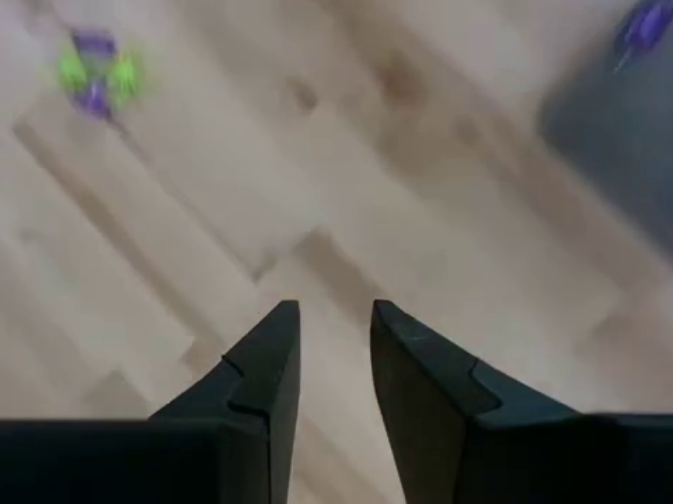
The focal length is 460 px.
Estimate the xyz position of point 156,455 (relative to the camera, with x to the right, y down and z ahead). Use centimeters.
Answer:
(-1.3, 1.5, 3.2)

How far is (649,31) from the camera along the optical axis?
0.217 m

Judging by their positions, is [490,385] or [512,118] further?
[512,118]

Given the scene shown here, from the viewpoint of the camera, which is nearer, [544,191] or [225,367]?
[225,367]

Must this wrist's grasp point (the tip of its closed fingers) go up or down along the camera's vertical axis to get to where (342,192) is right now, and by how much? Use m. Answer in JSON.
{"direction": "up", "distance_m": 0.047}

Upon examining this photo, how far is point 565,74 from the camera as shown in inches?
8.68

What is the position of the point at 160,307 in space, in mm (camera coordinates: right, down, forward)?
(-93, 29, 232)

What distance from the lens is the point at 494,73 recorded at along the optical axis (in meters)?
0.222

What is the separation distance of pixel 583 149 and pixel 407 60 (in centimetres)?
9.3

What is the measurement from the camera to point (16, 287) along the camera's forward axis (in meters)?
0.235

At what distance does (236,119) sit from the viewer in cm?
22.7

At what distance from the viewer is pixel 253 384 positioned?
65mm

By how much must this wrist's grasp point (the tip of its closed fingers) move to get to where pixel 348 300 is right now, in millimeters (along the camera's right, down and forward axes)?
(3, 6, 119)

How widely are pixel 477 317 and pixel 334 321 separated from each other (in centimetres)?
7.0

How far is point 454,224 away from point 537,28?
10.0 centimetres

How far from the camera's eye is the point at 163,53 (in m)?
0.227

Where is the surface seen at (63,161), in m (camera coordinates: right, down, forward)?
(-0.146, -0.048, 0.231)

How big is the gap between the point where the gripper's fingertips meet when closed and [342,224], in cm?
12.1

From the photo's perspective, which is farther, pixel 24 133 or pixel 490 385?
pixel 24 133

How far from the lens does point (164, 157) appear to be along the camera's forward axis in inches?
9.02

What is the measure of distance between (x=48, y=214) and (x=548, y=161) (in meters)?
0.257

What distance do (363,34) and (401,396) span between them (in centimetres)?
19.2

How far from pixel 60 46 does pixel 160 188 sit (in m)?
0.094

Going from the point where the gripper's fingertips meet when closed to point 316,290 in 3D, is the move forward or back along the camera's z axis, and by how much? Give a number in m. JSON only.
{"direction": "forward", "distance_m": 0.119}

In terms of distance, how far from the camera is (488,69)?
0.222 m
